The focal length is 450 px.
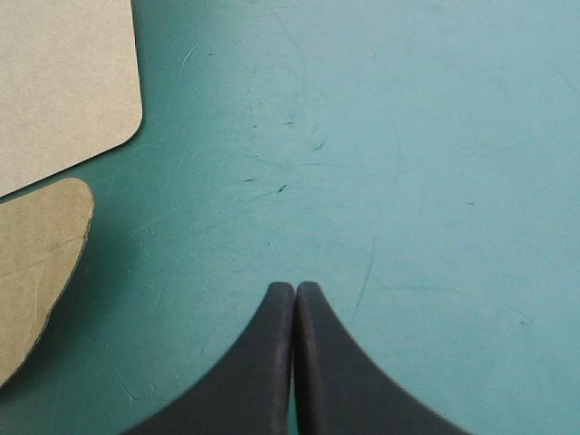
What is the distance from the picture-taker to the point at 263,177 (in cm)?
24.2

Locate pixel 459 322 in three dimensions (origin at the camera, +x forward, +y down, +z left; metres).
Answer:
(0.215, 0.060, -0.082)

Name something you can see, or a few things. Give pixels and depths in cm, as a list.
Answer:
- teal-green cover [408, 181]: 24.2 cm

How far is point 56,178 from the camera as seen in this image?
24.2cm

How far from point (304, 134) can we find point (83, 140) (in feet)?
0.402

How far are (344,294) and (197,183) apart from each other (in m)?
0.097

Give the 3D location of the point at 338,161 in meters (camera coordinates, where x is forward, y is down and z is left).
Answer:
(0.246, -0.019, -0.027)

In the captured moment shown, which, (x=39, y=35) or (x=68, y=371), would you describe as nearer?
(x=68, y=371)

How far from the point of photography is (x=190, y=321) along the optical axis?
0.215 metres

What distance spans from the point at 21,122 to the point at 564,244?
29.7 cm

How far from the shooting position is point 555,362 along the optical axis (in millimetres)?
208

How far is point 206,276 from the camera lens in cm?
22.2

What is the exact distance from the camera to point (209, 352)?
210 millimetres

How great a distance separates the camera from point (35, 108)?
25.7 cm

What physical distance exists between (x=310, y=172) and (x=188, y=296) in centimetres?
9.0

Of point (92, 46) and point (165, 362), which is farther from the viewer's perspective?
point (92, 46)

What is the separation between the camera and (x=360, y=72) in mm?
268

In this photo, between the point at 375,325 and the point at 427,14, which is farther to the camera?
the point at 427,14
